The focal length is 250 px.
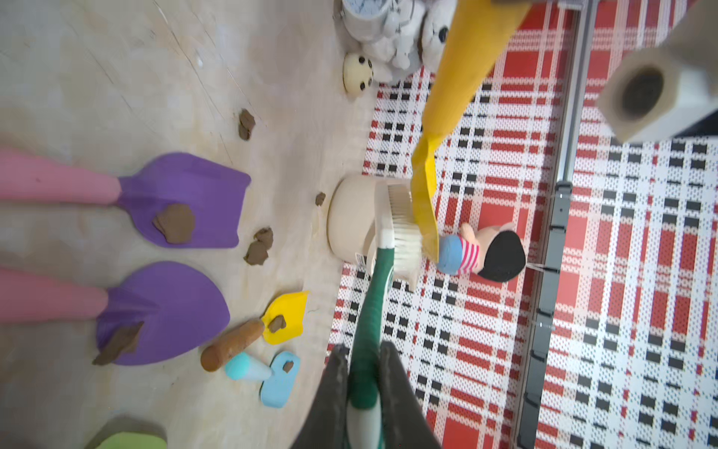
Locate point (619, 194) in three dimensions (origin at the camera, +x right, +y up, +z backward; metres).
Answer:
(0.540, 0.052, -0.526)

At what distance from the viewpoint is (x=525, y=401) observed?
0.505 m

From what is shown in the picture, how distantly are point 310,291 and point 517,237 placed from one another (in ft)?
1.365

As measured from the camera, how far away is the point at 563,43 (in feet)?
1.918

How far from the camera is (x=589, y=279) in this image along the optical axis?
0.527 meters

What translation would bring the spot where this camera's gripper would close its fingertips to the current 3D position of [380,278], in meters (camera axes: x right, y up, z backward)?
(0.009, 0.024, -0.032)

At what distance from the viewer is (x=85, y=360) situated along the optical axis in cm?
16.3

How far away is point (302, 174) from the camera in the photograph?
1.233ft

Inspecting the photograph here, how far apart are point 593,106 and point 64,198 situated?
822mm

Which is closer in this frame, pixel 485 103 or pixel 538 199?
pixel 538 199

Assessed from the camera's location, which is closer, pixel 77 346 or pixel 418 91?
pixel 77 346

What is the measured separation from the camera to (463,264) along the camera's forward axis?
50.5cm

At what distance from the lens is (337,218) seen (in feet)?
1.530

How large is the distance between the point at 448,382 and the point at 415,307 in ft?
0.563

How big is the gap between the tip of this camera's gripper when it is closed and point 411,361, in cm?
60.9

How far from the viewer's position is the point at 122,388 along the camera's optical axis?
0.188 meters

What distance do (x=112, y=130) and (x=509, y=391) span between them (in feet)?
2.425

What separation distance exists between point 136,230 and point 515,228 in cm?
65.7

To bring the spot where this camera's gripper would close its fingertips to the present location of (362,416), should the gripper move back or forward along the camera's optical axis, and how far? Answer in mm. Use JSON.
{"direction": "back", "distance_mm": 22}

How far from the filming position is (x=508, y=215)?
23.27 inches

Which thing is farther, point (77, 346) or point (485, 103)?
point (485, 103)

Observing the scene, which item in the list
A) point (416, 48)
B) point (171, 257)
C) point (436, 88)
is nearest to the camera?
point (436, 88)

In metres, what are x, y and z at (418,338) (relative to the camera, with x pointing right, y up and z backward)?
(0.141, -0.274, -0.626)

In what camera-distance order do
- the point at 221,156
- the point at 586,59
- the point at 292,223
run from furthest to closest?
the point at 586,59, the point at 292,223, the point at 221,156

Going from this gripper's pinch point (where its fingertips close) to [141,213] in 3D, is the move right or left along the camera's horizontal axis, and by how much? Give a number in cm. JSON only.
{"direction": "left", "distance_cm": 15.4}

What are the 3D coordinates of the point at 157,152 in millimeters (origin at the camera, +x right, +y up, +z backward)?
(-149, 47, -183)

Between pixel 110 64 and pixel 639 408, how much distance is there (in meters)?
0.874
